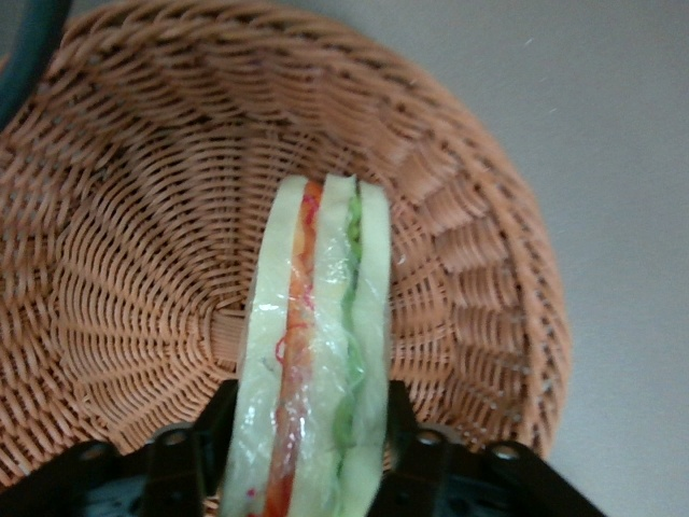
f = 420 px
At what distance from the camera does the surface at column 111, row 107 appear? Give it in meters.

0.185 meters.

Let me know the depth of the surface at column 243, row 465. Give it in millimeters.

124 millimeters.

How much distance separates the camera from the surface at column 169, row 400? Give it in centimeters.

23.0 centimeters.

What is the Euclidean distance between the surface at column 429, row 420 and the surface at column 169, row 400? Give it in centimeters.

14.2 centimeters.

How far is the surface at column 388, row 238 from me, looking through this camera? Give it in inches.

6.5 inches.

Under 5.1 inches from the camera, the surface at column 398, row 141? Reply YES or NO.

NO.

